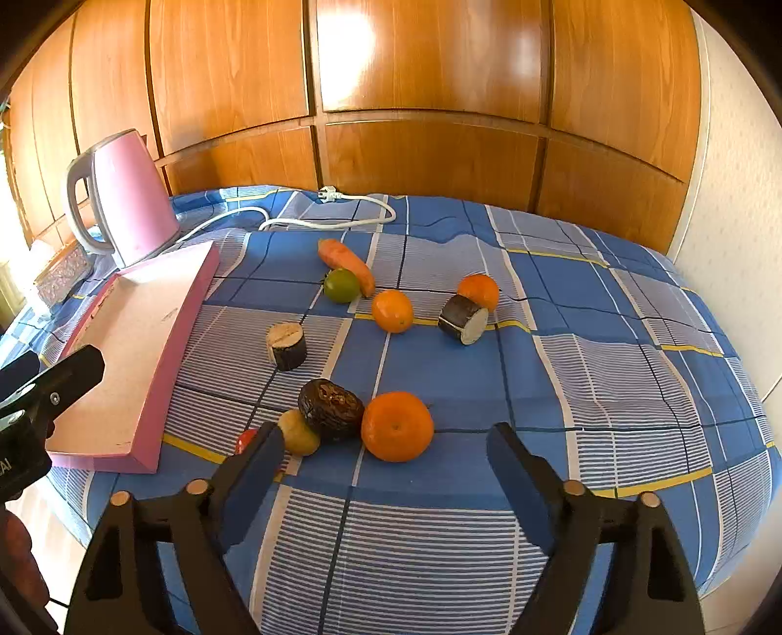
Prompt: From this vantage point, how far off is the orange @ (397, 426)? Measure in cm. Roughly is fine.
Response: 15

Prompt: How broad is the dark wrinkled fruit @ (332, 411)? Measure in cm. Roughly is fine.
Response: 4

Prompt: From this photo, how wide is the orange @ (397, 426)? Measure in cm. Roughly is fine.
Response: 4

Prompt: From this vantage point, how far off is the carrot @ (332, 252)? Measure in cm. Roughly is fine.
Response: 31

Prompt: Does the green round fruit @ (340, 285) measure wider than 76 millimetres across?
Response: no

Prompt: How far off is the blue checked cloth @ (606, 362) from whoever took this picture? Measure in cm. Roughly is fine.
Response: 22

